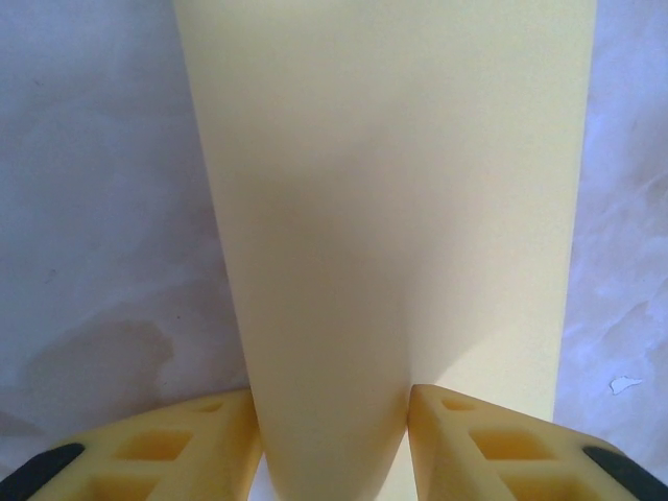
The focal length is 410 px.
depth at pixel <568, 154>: 3.9in
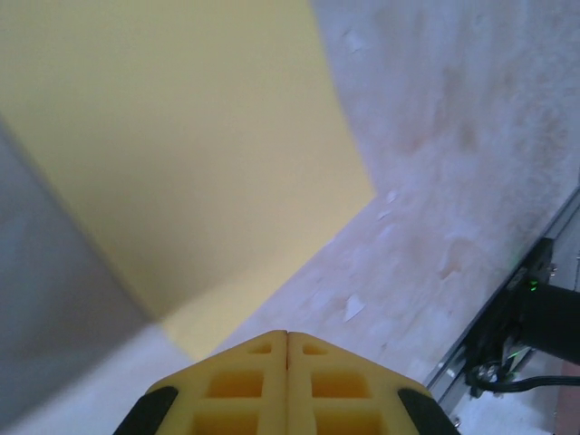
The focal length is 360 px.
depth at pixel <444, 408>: 10.7in
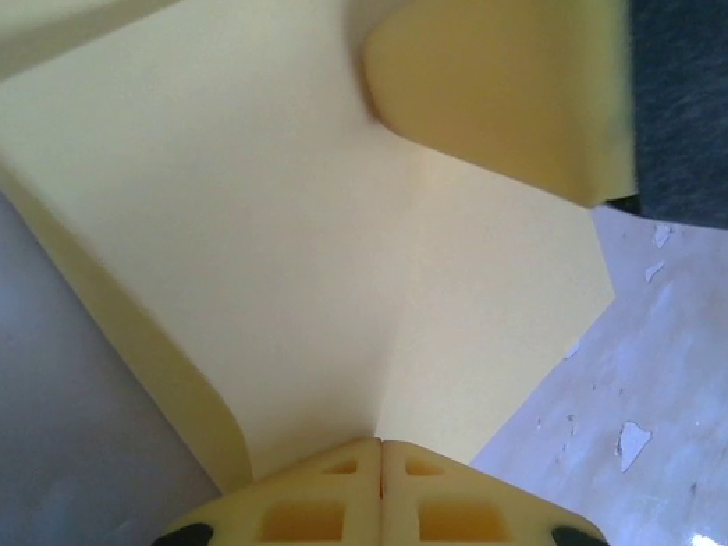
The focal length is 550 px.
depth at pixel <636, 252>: 5.5in
